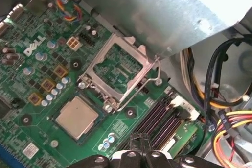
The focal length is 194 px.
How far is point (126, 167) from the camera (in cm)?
9.1
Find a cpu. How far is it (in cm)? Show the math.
Pixel: (77, 117)
Edge pixels: (64, 104), (89, 129)
Apparent size = sqrt((89 - 64)^2 + (129 - 104)^2) = 35 px
Actual size ≈ 3.5 cm
Distance = focal length * actual size / apparent size = 194 * 3.5 / 35 = 19.4 cm
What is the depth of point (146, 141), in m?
0.139
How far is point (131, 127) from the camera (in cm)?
20.2
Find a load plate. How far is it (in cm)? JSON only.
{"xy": [114, 67], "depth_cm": 20.6}
